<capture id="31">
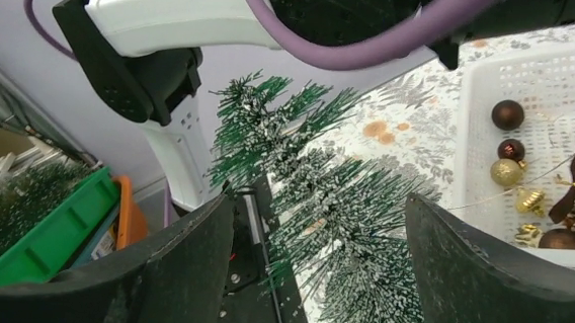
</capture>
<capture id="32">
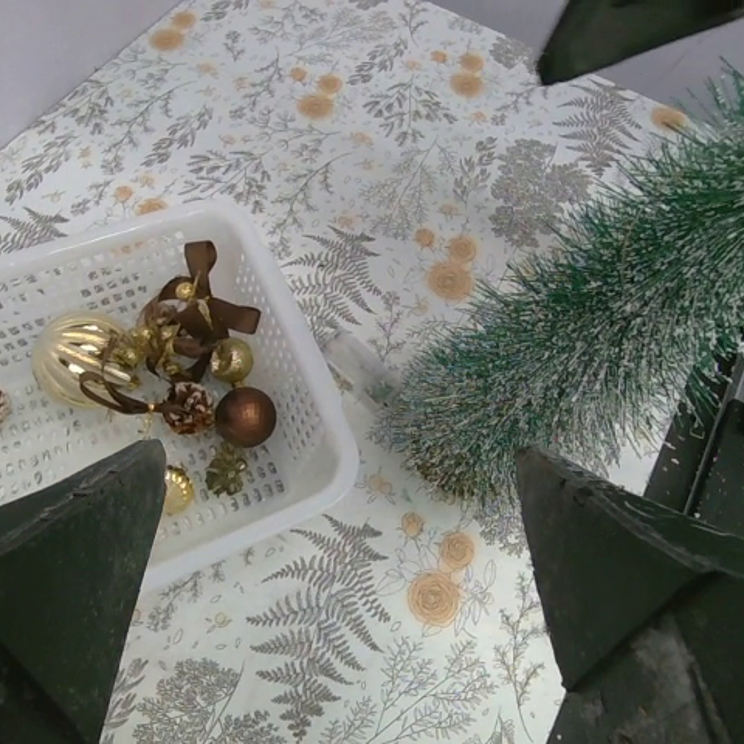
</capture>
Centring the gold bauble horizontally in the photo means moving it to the right.
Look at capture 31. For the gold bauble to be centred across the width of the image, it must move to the left.
